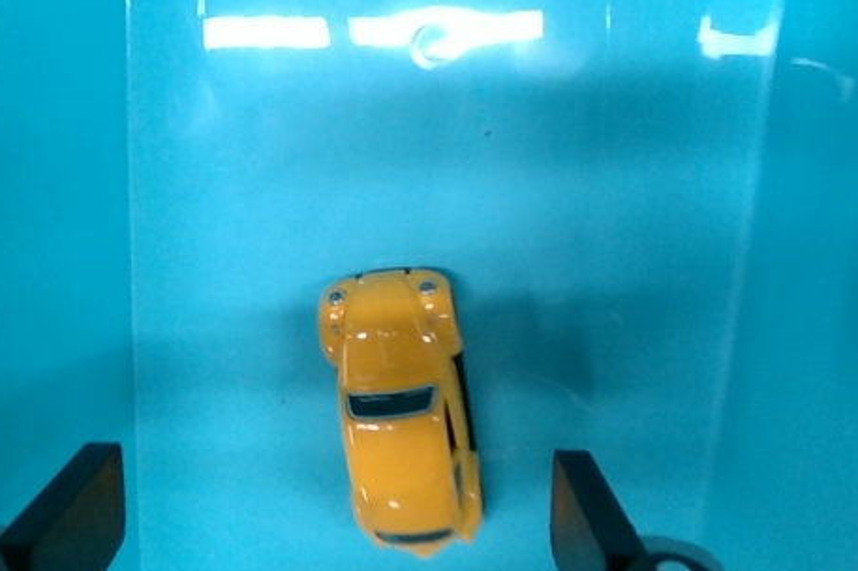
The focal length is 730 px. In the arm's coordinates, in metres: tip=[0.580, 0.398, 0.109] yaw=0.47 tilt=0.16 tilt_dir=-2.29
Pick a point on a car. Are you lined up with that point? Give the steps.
Car: at (400, 410)
Where the gripper would land: (389, 368)
Offset right in the image ≈ 0.004 m
Offset up in the image ≈ -0.011 m
Image right, in the arm's axes = (cos(yaw), sin(yaw)) = (cos(0.47), sin(0.47)) = (0.892, 0.453)
Image up, in the arm's axes = (-sin(yaw), cos(yaw)) = (-0.453, 0.892)
Move = offset right · image right + offset up · image up = 0.004 · (0.892, 0.453) + (-0.011) · (-0.453, 0.892) = (0.009, -0.008) m
Target = tip + move = (0.580, 0.398) + (0.009, -0.008) = (0.589, 0.390) m
Length of the move = √(0.009² + (-0.008)²) = 0.012 m
Lined up (within 0.02 m)? 0.012 < 0.02, so yes
